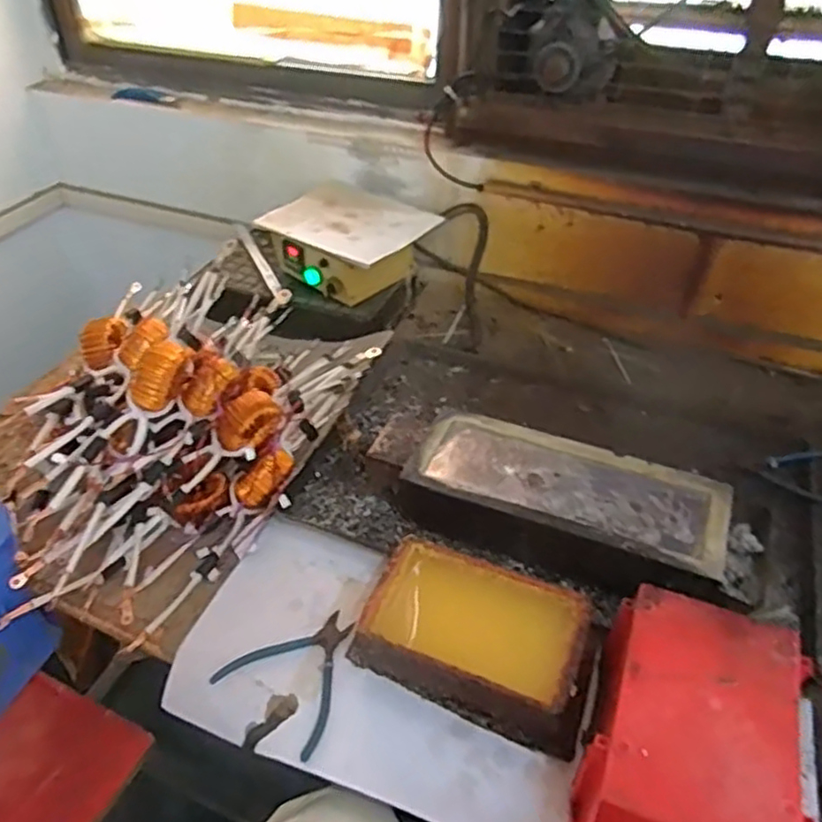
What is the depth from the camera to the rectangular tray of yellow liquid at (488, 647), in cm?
70.0
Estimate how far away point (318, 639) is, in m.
0.70
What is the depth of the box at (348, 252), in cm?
118.9
